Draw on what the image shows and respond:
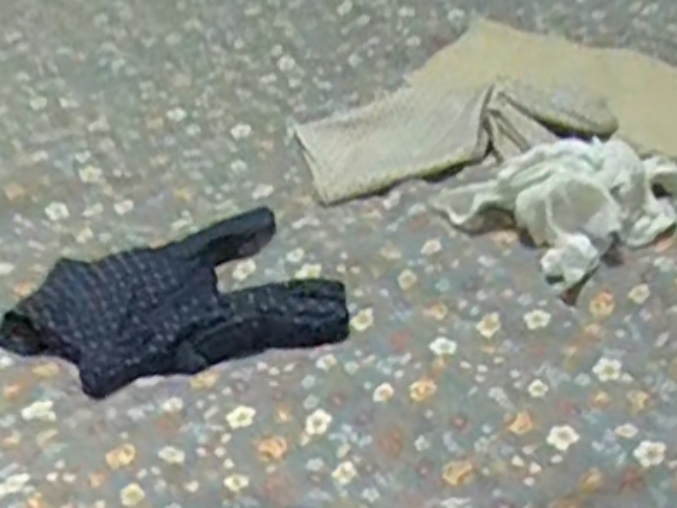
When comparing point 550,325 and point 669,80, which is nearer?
point 550,325

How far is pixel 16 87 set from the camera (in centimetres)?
69.1

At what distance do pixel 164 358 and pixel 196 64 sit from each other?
1.026 feet

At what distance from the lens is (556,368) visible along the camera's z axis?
0.441 m

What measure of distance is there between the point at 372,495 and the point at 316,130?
0.275 metres

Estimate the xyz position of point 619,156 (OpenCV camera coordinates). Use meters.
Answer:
(0.143, -0.050, 0.488)

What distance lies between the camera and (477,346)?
45.8 centimetres

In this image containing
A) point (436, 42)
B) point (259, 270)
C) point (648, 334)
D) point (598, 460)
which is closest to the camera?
point (598, 460)

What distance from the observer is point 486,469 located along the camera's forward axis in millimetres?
408

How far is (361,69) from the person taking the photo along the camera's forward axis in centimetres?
67.9

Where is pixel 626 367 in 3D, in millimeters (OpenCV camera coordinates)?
(133, 52, 444)

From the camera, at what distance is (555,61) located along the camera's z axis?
607mm

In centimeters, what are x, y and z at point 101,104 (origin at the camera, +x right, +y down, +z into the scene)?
(-16.2, -10.2, 66.7)

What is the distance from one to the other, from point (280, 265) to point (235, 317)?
0.060 m

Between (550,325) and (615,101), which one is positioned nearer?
(550,325)

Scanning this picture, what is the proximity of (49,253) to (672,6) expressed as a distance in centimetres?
44.1

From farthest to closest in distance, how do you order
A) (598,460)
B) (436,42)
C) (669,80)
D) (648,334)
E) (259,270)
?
1. (436,42)
2. (669,80)
3. (259,270)
4. (648,334)
5. (598,460)

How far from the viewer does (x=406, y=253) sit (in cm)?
50.5

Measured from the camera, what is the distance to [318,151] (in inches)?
23.25

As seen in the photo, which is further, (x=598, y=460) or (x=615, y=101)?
(x=615, y=101)

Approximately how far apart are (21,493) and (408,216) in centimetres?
24.3

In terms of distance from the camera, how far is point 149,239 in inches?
21.69

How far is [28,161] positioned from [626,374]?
0.391 m
